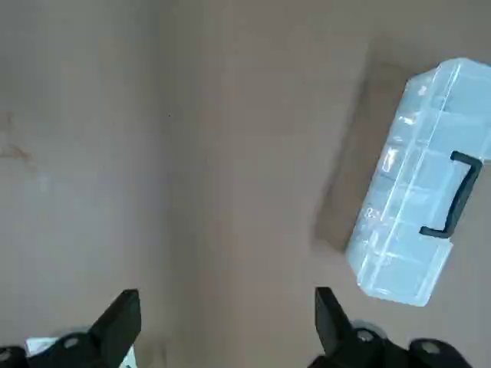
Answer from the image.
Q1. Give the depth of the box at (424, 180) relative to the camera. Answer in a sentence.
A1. The camera is 18.1in from the box at (424, 180).

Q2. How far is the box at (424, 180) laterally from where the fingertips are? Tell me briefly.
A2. 11.2in right to line up with the box at (424, 180).

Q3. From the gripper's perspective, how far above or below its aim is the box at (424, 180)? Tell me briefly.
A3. Estimate: 1.0in up.

